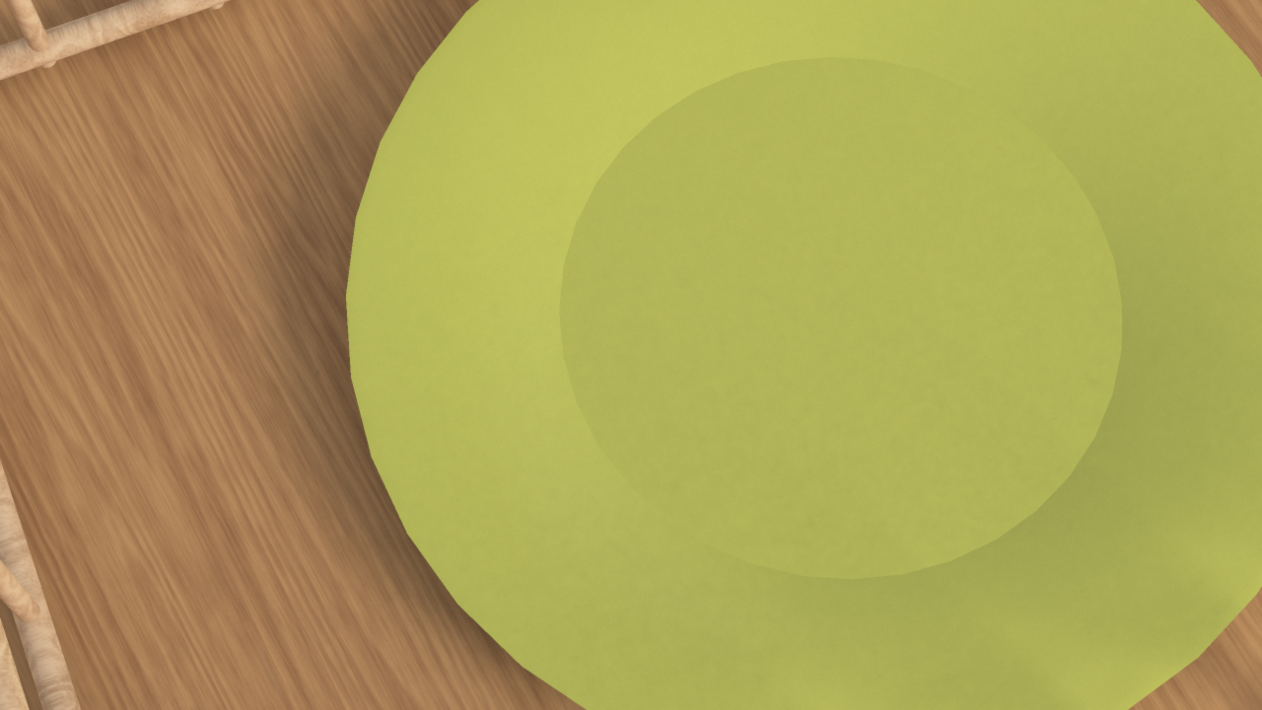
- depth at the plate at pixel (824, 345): 626 millimeters
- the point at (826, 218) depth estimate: 639 millimeters
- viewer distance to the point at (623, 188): 642 millimeters
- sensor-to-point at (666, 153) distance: 645 millimeters
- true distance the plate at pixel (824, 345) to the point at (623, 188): 65 millimeters
